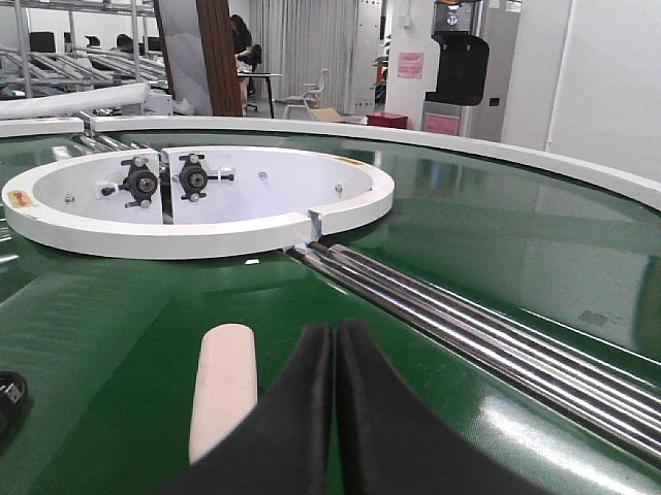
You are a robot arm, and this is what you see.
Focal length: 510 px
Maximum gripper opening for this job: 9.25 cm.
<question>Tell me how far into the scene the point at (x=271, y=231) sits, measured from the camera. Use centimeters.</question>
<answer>~65.9 cm.</answer>
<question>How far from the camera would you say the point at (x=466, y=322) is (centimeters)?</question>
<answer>~52.5 cm.</answer>
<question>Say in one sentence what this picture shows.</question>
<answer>It shows a shiny dark green surface with a curved white-rimmed structure, metallic rods and a pale rounded strip on it, in a bright indoor room.</answer>
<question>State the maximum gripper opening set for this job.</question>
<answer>The maximum gripper opening is 9.25 cm.</answer>
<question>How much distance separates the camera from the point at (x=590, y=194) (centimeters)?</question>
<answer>~107.2 cm.</answer>
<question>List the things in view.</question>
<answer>Green surface, white-rimmed curved structure, two dark fittings, metallic rods, pale strip, chair, person, white pillars</answer>
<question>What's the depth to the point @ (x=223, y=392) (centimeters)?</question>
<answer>~31.3 cm.</answer>
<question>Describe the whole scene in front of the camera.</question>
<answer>A glossy dark green surface fills most of the view, with a curved white-rimmed structure on it that holds two dark round fittings, and a bundle of thin metallic rods running off to the right. A pale, rounded strip lies in the foreground near a dark vertical shape at the bottom edge. Behind the surface is an indoor space with white walls or pillars, a chair and a person with dark hair near a table.</answer>
